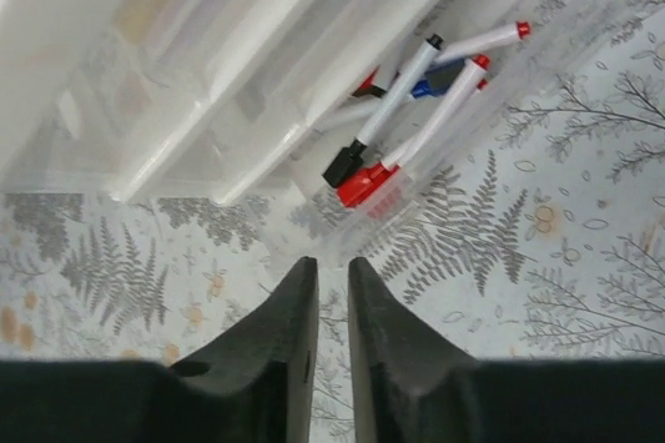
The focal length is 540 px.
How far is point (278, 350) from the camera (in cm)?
8.4
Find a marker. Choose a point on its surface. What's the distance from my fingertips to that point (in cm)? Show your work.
Where the fingertips would meet: pixel (331, 268), depth ≈ 14.9 cm
Marker: pixel (346, 164), depth ≈ 31.6 cm
Forward = object depth - fingertip depth = 31.6 - 14.9 = 16.7 cm
Right of the fingertips ≈ 0.8 cm
Down from the fingertips ≈ -4.0 cm
Straight-line distance = √(forward² + right² + down²) = √(16.7² + 0.8² + (-4.0)²) = 17.2 cm
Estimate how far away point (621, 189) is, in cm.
25.7
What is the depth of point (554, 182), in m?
0.274
